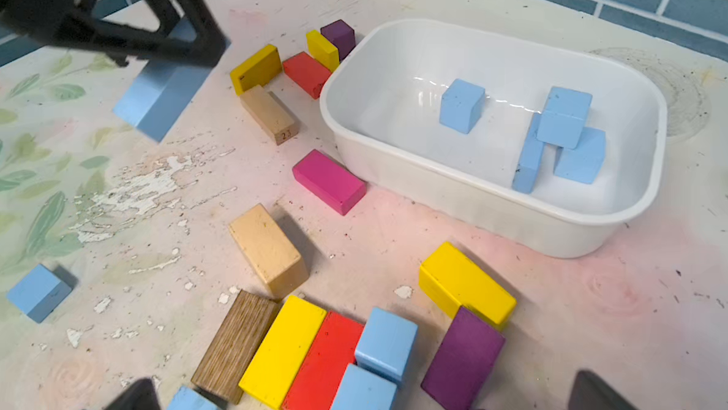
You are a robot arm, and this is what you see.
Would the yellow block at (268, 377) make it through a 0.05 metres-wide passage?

Yep.

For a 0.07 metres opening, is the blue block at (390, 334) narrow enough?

Yep.

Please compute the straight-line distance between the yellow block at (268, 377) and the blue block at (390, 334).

0.079 metres.

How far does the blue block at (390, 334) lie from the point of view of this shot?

0.249 metres.

